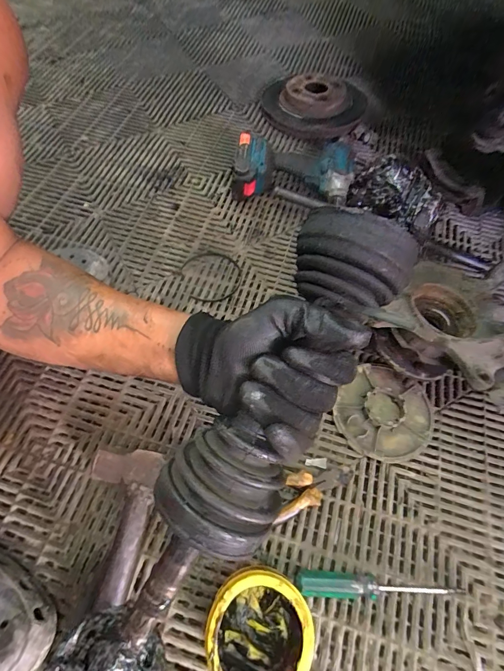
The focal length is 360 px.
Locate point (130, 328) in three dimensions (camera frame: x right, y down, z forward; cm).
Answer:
(-9.4, -0.5, 28.1)

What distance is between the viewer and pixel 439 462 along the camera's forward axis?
0.483m

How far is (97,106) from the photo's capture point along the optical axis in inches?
31.84

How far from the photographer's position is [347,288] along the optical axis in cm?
22.7

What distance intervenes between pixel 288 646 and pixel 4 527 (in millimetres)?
353

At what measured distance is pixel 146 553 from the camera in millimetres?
427

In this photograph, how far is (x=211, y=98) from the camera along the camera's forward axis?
0.807 metres

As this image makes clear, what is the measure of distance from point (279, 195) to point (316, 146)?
0.543 feet

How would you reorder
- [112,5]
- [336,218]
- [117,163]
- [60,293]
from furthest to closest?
[112,5]
[117,163]
[60,293]
[336,218]

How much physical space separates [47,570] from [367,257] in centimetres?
48.3

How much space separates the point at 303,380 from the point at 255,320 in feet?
0.166

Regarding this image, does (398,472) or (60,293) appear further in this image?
(398,472)

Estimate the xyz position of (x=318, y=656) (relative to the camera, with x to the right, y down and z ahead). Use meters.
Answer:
(0.071, 0.343, 0.387)

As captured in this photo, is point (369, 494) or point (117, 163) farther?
point (117, 163)

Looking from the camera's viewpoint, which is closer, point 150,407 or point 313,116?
point 150,407

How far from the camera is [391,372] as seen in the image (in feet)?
1.781

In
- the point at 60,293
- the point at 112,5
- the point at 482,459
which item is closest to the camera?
the point at 60,293

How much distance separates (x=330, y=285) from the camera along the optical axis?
0.760ft

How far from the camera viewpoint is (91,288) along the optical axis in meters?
0.292

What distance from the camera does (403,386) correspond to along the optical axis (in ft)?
1.720

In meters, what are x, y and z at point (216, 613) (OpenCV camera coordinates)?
(-0.034, 0.267, 0.349)

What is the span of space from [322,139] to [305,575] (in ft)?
2.617

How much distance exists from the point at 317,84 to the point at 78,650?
948 mm
